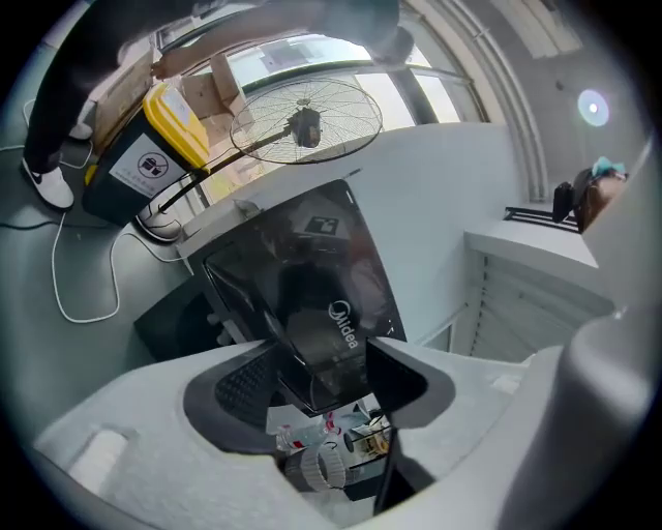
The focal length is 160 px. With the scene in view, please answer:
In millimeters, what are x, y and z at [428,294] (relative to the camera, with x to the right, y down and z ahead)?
(1121, 357, 1551)

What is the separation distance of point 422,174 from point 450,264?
103.8 cm

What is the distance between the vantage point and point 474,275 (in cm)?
160.5

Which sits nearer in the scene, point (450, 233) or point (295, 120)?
point (295, 120)

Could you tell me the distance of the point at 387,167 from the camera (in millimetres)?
1096

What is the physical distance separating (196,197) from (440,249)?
2399mm

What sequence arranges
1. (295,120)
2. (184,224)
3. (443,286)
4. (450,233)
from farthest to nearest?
(443,286) → (450,233) → (184,224) → (295,120)

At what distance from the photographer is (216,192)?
1197 millimetres

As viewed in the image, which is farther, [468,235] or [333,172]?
[468,235]

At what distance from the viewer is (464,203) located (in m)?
1.35

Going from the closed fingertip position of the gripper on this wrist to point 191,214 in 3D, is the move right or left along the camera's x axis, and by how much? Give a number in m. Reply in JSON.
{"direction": "left", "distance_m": 1.198}

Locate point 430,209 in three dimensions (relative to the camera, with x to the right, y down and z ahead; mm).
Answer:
(965, -499, 1276)

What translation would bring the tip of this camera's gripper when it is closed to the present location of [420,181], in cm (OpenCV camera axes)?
(81.3, -77.4, 107.3)

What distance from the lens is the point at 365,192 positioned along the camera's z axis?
1.12m

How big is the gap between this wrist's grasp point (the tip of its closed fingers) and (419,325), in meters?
2.03

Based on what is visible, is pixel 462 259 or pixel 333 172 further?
pixel 462 259

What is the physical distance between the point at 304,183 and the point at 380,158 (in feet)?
2.09

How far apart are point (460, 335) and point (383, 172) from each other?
115.05 inches

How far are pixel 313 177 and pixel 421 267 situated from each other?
1.28 metres

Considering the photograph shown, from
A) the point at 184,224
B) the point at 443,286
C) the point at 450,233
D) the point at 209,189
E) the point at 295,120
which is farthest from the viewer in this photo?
the point at 443,286

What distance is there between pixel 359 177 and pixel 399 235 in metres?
0.59

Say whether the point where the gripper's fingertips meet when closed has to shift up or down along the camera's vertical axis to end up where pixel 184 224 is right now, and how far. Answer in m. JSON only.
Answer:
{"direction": "up", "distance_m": 0.362}

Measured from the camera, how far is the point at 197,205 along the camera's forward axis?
109.5cm

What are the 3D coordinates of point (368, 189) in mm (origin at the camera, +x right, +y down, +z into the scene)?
(312, -560, 1119)

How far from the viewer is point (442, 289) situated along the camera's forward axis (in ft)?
5.20

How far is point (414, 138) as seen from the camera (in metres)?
1.06

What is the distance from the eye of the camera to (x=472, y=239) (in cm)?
139.4
